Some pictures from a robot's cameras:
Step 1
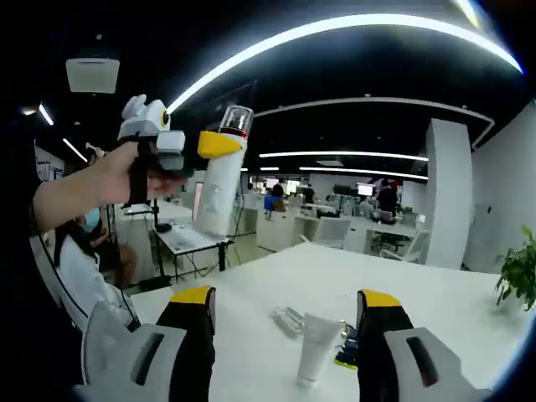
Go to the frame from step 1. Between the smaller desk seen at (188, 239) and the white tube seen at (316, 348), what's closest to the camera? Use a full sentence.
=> Between the smaller desk seen at (188, 239) and the white tube seen at (316, 348), the one closer to the camera is the white tube.
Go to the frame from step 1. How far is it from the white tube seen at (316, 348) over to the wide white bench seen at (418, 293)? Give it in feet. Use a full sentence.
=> From the white tube seen at (316, 348) to the wide white bench seen at (418, 293) it is 2.1 ft.
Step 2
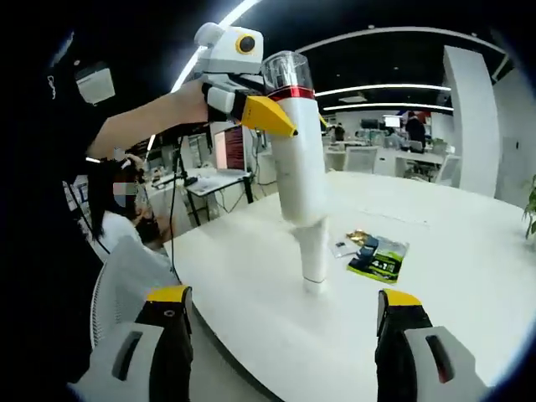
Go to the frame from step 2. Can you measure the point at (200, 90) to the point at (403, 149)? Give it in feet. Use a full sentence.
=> The actual distance between the point at (200, 90) and the point at (403, 149) is close to 11.1 ft.
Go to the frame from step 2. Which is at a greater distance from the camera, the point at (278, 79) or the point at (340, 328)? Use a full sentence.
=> As for the point at (278, 79) and the point at (340, 328), the farther away is the point at (340, 328).
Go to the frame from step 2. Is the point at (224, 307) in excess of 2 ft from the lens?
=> nope
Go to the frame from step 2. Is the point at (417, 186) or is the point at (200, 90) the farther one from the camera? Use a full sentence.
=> Depth comparison of the point at (417, 186) and the point at (200, 90): the farther is the point at (417, 186).
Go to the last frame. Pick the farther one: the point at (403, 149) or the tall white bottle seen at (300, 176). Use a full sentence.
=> Out of the point at (403, 149) and the tall white bottle seen at (300, 176), the one further from the camera is the point at (403, 149).
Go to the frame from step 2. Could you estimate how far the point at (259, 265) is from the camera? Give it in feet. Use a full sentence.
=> The depth of the point at (259, 265) is 1.3 ft.
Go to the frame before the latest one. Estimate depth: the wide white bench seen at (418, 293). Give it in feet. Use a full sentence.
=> From the lens, the wide white bench seen at (418, 293) is about 1.7 ft away.
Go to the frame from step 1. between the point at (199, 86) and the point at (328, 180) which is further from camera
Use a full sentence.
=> Checking the point at (199, 86) against the point at (328, 180), the farther from the camera turns out to be the point at (328, 180).
